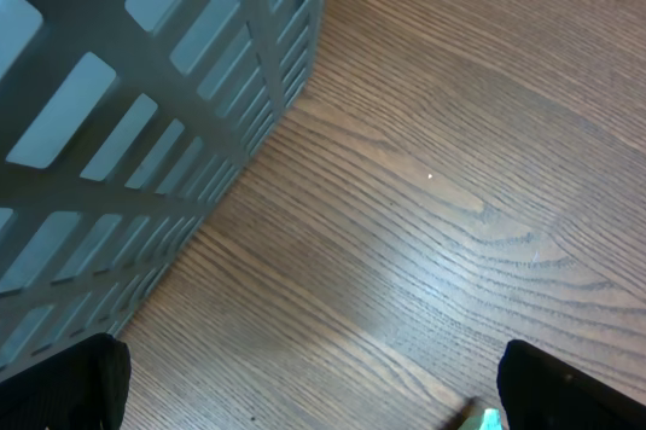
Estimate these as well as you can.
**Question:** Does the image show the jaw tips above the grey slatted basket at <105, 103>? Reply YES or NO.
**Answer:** NO

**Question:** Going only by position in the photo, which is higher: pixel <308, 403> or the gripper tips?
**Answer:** the gripper tips

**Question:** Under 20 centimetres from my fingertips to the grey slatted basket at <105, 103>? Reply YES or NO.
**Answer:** YES

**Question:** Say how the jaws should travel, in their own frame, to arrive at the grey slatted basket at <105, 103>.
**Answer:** left 5.3 centimetres; up 5.4 centimetres; forward 3.5 centimetres

